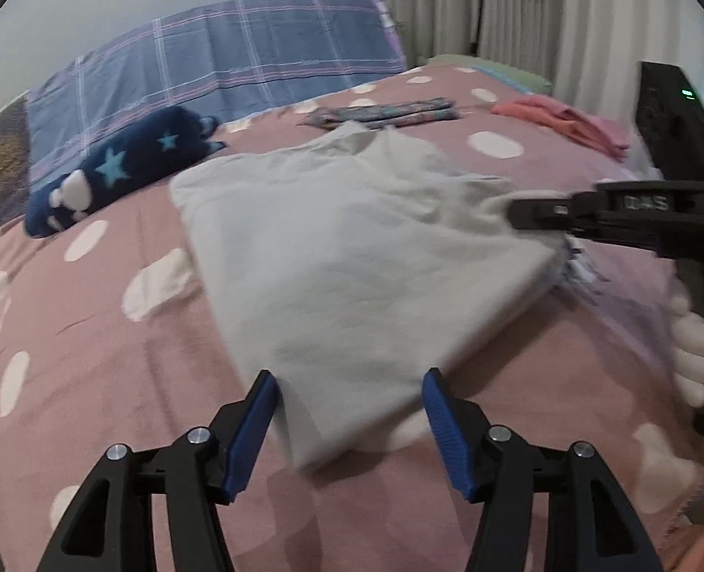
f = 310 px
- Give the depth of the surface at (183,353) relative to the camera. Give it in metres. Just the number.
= 0.145
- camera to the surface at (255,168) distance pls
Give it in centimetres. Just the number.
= 26.9
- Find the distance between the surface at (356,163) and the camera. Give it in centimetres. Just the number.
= 25.7
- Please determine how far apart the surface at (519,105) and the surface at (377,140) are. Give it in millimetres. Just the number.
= 435
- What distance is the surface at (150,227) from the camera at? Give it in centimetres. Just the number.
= 24.2
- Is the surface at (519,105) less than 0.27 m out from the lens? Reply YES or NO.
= NO
